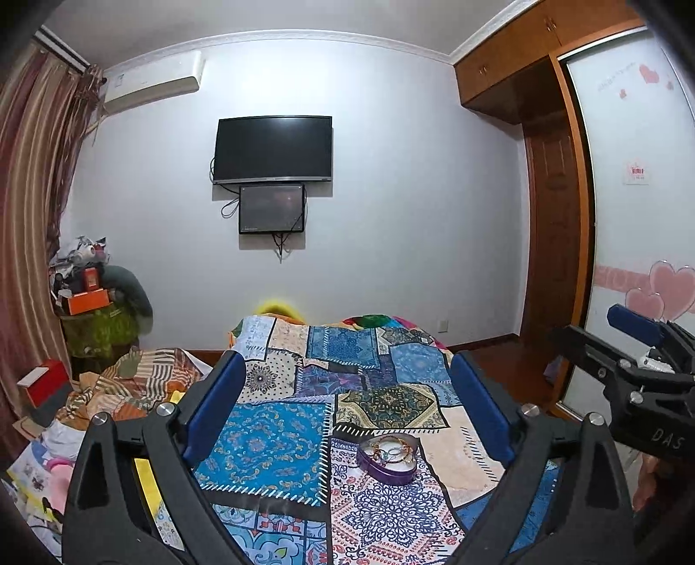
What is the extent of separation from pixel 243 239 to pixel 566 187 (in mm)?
2335

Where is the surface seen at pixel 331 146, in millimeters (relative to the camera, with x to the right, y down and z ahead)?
(-105, -816, 1484)

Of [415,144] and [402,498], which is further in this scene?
[415,144]

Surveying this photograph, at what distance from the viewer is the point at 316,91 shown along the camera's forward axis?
4.789ft

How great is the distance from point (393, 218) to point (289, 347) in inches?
46.39

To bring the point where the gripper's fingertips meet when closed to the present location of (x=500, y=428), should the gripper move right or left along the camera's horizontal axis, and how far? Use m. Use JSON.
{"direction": "right", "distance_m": 0.053}

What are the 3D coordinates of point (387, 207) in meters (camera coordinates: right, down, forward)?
(0.256, -0.477, 1.690)

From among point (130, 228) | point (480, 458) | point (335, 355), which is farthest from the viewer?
point (130, 228)

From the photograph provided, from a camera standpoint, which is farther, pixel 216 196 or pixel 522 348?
pixel 522 348

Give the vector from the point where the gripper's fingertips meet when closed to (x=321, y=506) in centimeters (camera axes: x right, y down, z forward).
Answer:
(-3.7, 27.7, 13.8)

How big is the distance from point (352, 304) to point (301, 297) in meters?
0.338

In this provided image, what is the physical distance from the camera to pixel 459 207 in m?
1.805

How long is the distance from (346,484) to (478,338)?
2.079 m

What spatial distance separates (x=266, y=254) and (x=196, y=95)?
50.21 inches

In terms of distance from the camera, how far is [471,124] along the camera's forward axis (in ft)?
5.643

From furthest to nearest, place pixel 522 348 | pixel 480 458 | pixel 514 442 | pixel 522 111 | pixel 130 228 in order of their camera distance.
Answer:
pixel 522 348, pixel 522 111, pixel 130 228, pixel 480 458, pixel 514 442

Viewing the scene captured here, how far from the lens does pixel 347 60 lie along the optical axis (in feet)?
4.759

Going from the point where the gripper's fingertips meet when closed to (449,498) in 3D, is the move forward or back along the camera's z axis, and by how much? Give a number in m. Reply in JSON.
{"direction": "forward", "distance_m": 0.126}

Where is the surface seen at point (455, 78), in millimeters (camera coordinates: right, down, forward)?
(901, -1686, 1631)

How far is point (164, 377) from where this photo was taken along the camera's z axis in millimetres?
840

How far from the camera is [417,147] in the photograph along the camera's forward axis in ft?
5.460

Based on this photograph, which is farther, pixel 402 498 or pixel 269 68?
pixel 269 68

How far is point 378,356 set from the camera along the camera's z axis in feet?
3.018

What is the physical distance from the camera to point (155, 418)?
6.1 centimetres

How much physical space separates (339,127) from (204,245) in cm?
114.4

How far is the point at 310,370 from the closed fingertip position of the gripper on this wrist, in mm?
699

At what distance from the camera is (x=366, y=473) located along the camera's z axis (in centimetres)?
33.2
